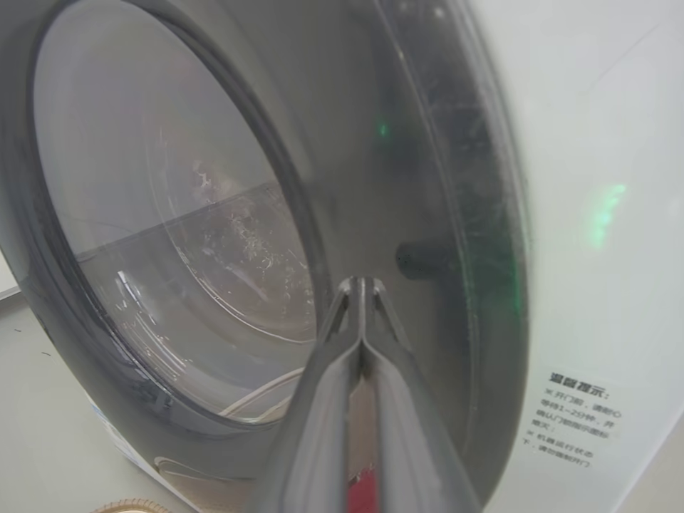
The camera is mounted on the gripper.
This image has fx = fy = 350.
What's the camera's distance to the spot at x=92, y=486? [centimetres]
The depth is 49.2 centimetres.
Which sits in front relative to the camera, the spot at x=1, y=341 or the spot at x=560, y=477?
Pretty sure it's the spot at x=560, y=477.
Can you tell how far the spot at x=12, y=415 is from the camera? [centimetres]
57.6 centimetres or so.
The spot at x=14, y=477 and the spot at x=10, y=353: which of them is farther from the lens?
The spot at x=10, y=353, by depth.
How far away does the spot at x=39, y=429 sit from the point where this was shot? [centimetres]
Approximately 56.0 centimetres.
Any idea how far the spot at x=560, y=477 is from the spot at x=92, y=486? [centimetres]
Best guess: 62.9 centimetres.
